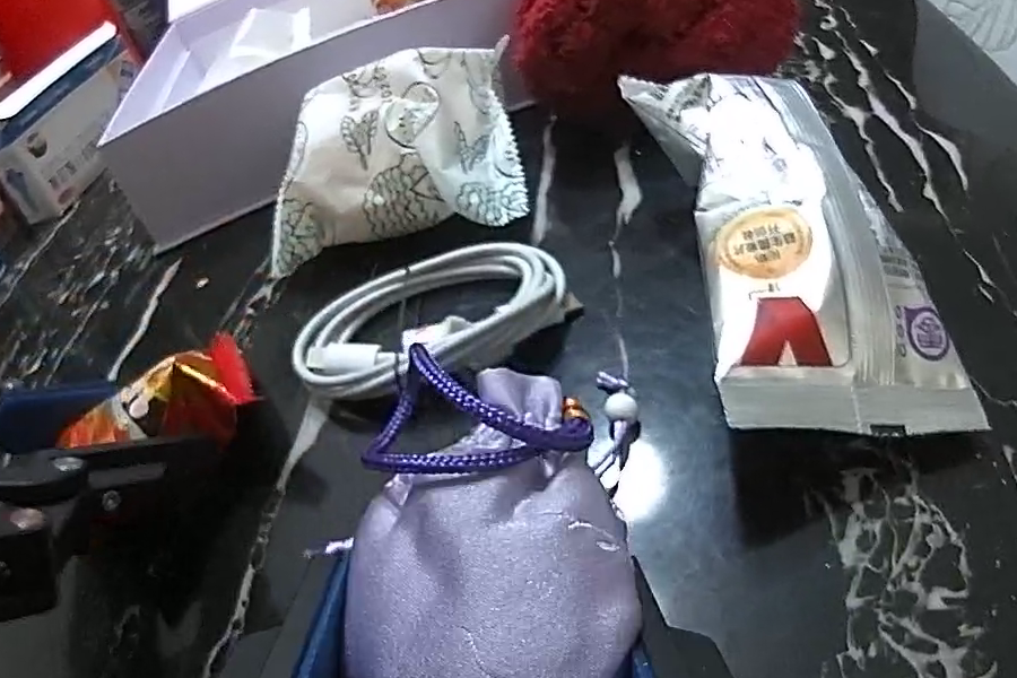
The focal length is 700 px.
Any idea how far the box near (40,145) is from the patterned cloth pouch near (405,145)?
=> I'd say 287 millimetres.
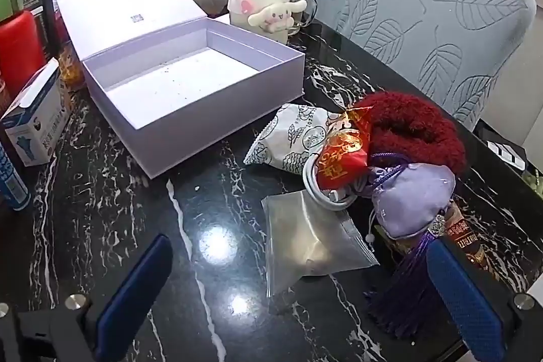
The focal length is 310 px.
Any idea how far the patterned cloth pouch near (293,135) is from the red packet near (344,155)?
=> I'd say 73 millimetres.
